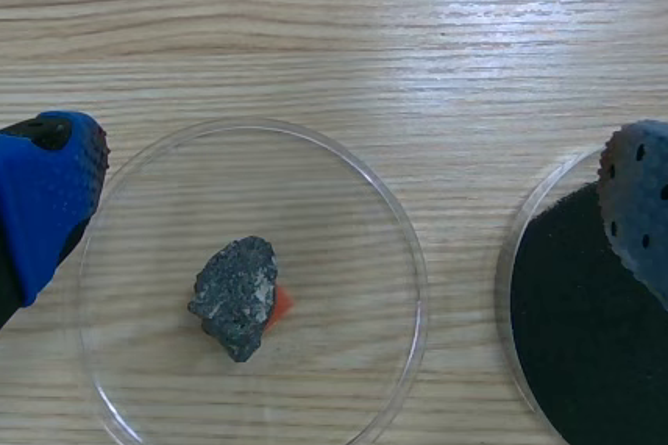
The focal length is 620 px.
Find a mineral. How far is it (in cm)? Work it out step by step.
Location: (234, 299)
Edges: (217, 340), (256, 237)
Span in pixels = sqrt((256 - 217)**2 + (340 - 237)**2) = 110 px
Real span ~ 2.7 cm
Depth = focal length * real span / span in pixels = 620 * 2.7 / 110 = 15.2 cm
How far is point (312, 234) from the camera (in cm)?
16.4
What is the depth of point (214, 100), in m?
0.171
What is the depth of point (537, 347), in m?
0.152
